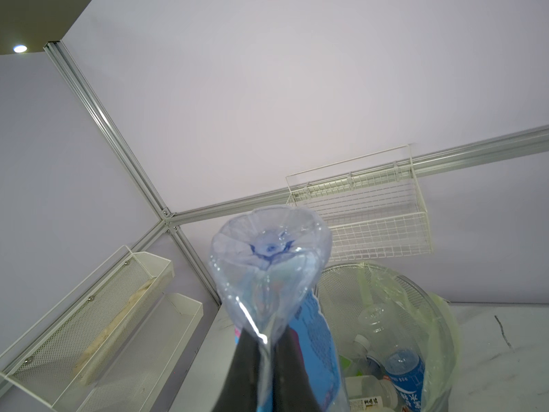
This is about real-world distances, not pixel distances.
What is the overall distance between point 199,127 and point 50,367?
1.957 ft

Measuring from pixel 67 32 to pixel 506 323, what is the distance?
1.221 meters

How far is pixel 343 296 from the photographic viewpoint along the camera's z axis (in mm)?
498

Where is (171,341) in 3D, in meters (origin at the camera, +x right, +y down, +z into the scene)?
(-0.317, 0.388, 0.708)

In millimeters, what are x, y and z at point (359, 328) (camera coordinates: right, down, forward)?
(180, 244, 513)

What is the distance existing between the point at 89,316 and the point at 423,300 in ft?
2.359

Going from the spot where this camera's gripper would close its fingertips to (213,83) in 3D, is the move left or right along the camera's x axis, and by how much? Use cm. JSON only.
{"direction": "left", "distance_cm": 13.5}

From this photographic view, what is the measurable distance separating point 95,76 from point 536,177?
1.014 meters

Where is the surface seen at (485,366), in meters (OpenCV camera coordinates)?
(0.432, 0.307, 0.507)

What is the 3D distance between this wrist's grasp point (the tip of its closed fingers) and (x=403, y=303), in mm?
409

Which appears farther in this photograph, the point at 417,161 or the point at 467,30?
the point at 417,161

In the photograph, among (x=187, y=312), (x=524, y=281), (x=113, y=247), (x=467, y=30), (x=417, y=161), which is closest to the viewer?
(x=467, y=30)

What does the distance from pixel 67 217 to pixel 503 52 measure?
92.9 centimetres

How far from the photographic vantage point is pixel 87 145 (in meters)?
0.630

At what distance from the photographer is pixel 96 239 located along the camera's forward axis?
2.026ft

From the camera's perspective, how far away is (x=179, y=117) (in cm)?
59.0

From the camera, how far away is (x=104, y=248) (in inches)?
24.86

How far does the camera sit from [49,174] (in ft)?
1.790

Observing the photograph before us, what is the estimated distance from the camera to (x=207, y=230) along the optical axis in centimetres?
79.7

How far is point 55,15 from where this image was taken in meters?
0.453

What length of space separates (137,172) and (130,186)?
0.160 ft

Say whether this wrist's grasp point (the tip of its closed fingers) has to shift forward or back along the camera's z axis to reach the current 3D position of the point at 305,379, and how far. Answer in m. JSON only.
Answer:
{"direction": "back", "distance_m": 0.030}

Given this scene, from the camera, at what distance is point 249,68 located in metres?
0.472

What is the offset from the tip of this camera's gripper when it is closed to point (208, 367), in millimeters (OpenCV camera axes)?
(-208, 434, 650)

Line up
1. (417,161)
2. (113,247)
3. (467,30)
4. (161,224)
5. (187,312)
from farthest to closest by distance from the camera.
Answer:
(161,224)
(187,312)
(113,247)
(417,161)
(467,30)

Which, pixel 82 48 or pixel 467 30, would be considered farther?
pixel 82 48

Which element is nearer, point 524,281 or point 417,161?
point 417,161
